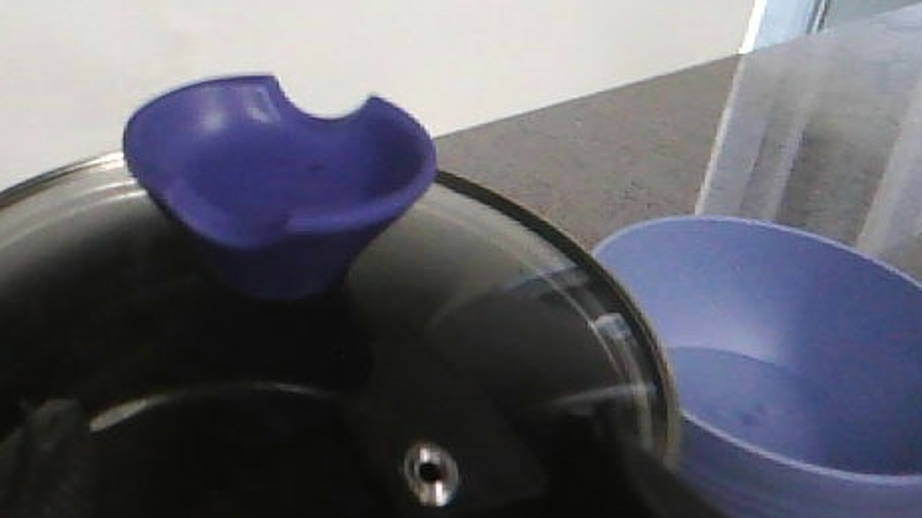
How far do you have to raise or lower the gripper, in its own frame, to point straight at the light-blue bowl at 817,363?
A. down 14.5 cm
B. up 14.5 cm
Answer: A
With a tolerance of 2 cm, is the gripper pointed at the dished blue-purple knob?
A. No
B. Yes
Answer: B
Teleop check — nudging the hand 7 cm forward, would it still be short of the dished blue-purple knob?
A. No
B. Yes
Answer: B
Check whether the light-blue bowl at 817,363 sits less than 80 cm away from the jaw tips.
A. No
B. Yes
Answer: B
